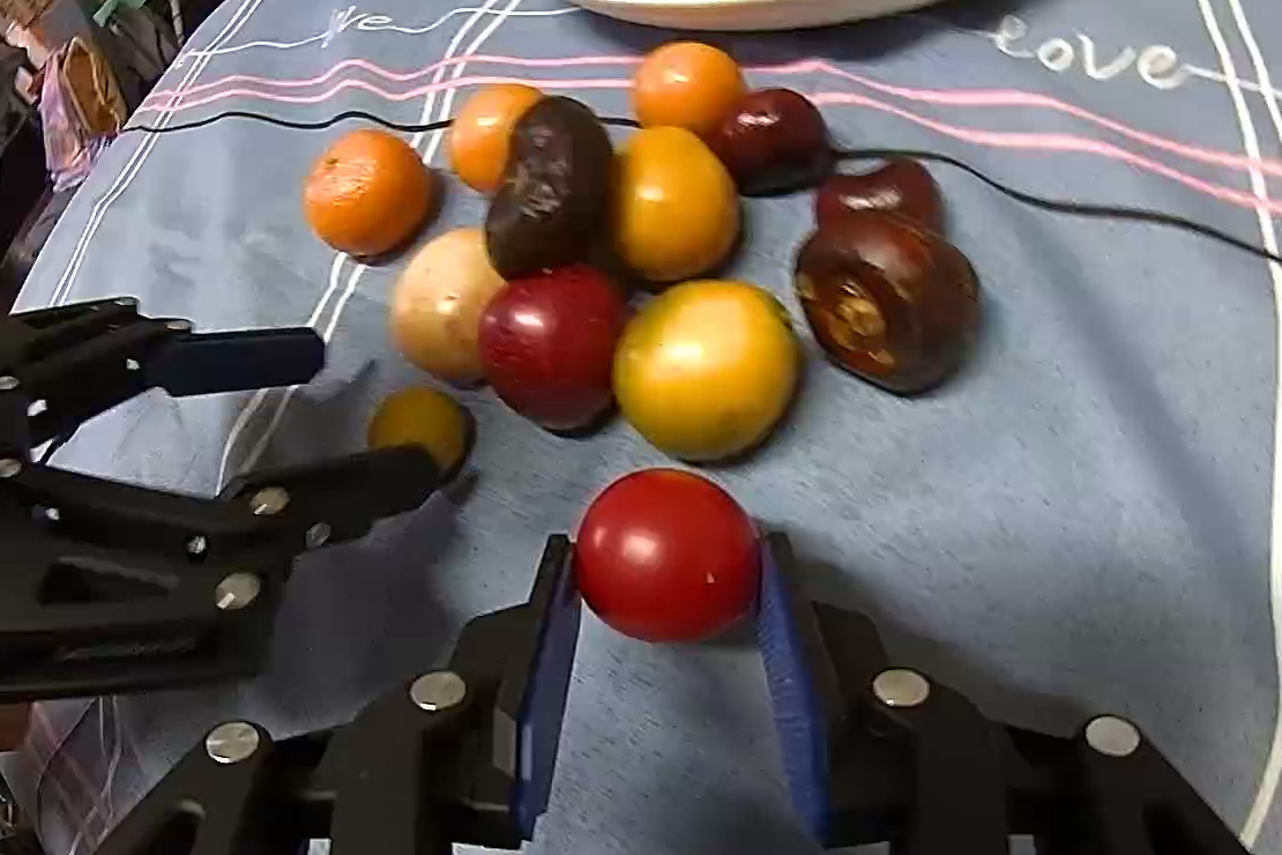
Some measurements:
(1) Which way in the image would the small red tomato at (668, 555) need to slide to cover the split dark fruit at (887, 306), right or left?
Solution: right
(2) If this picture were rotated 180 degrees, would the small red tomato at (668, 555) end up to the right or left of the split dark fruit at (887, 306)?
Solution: right
